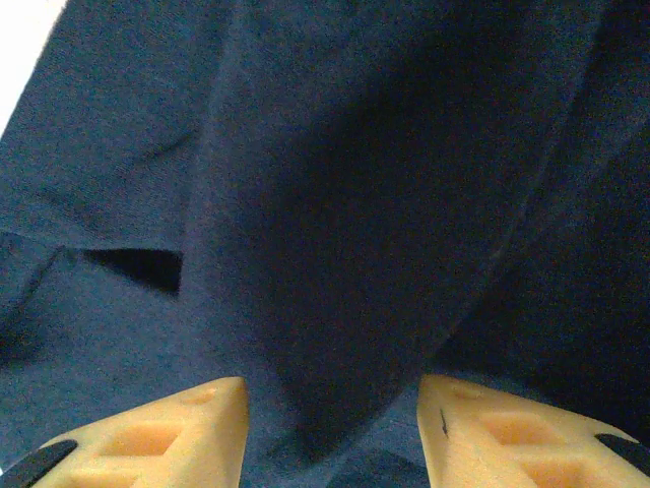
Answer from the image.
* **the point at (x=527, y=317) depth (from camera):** 9.6cm
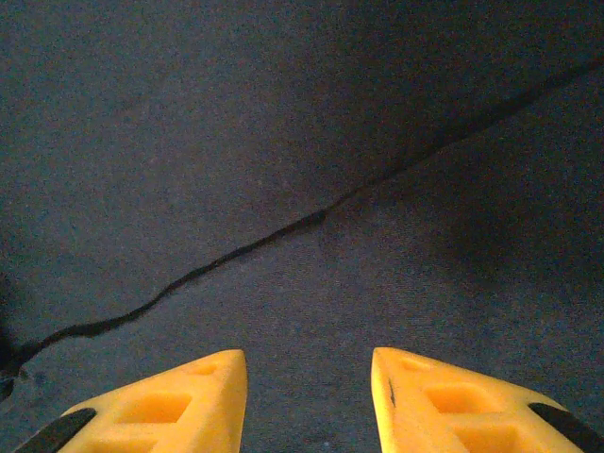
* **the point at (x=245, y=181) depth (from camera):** 15.1cm
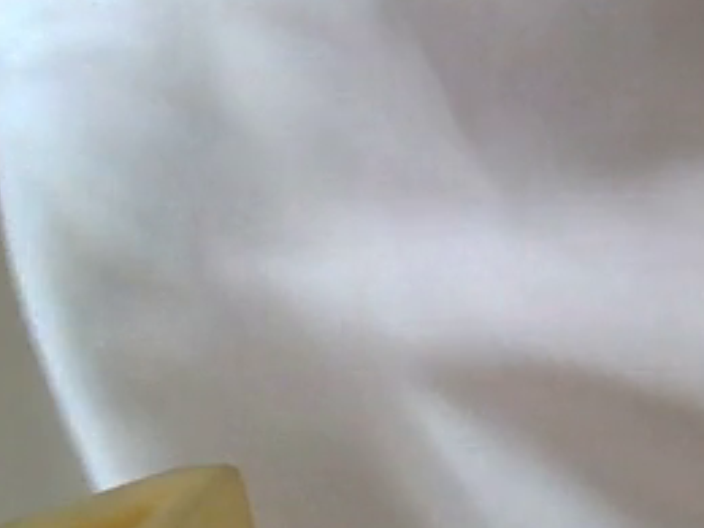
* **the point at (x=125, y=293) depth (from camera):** 17.4cm
